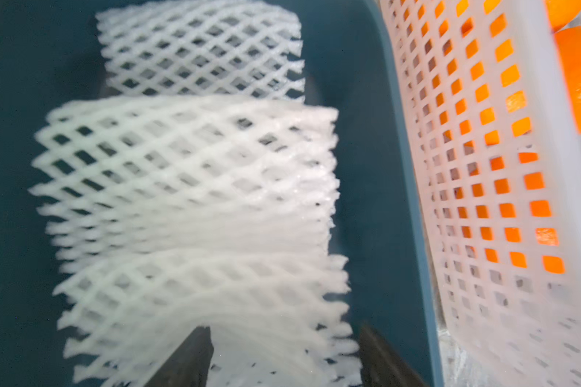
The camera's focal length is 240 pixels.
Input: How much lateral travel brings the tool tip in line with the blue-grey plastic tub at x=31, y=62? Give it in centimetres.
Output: 10.0 centimetres to the left
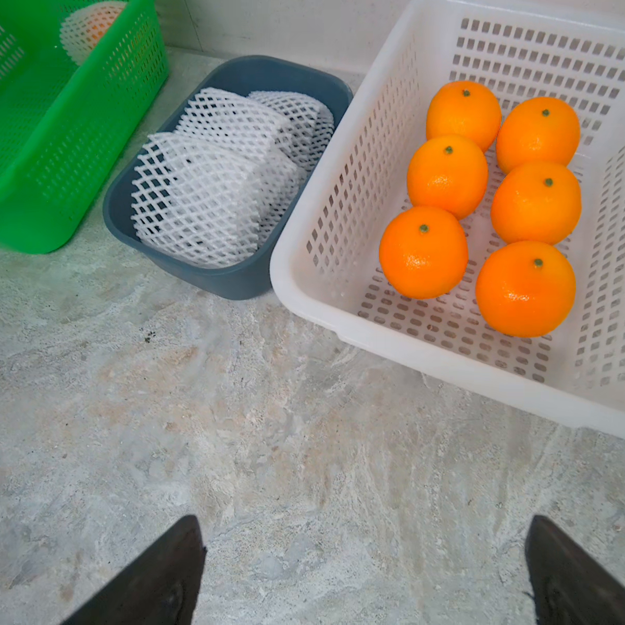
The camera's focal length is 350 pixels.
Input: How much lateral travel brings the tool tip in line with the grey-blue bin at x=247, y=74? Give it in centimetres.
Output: 12.5 centimetres to the left
